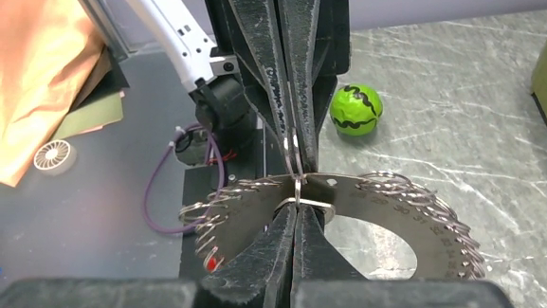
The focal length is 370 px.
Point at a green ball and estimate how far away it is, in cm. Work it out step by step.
Position in the image: (356, 107)
Edges: (344, 133), (366, 85)
Size in pixels = sqrt((366 - 344)^2 + (133 - 85)^2) = 53 px
True size: about 7.9 cm
Distance = focal length * true size / size in pixels = 370 * 7.9 / 53 = 55.2 cm
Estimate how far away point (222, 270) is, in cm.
8.4
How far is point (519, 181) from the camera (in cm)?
54.8
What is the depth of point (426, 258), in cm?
16.3
